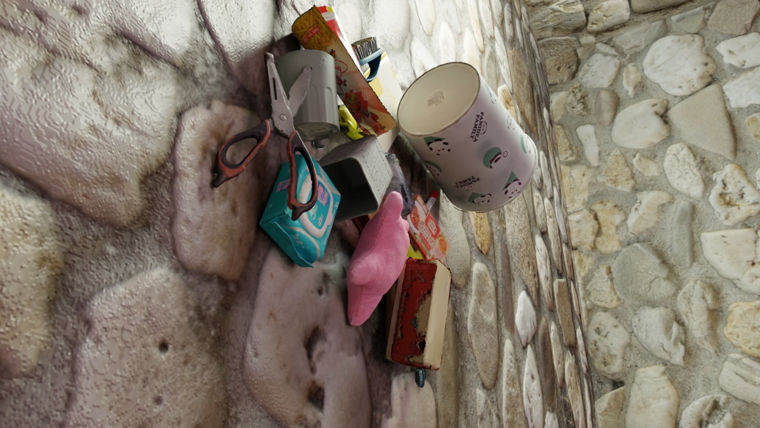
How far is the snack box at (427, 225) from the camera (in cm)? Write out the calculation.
Opposite edges: (414, 202), (445, 261)
Real span: about 13.0 cm
Span in the image = sqrt((445 - 414)^2 + (261 - 202)^2) = 67 px
Focal length: about 540 px
Depth = focal length * real span / span in the image = 540 * 13.0 / 67 = 104.8 cm
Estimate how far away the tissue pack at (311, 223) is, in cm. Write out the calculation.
Opposite edges: (319, 164), (284, 253)
Real span: about 12.5 cm
Span in the image = sqrt((319 - 284)^2 + (253 - 164)^2) = 96 px
Depth = focal length * real span / span in the image = 540 * 12.5 / 96 = 70.3 cm
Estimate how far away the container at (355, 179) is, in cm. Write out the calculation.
Opposite edges: (348, 142), (368, 214)
Real span: about 11.3 cm
Span in the image = sqrt((368 - 348)^2 + (214 - 142)^2) = 75 px
Depth = focal length * real span / span in the image = 540 * 11.3 / 75 = 81.4 cm
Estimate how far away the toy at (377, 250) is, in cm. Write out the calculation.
Opposite edges: (401, 195), (350, 324)
Real span: about 20.9 cm
Span in the image = sqrt((401 - 350)^2 + (324 - 195)^2) = 139 px
Depth = focal length * real span / span in the image = 540 * 20.9 / 139 = 81.2 cm
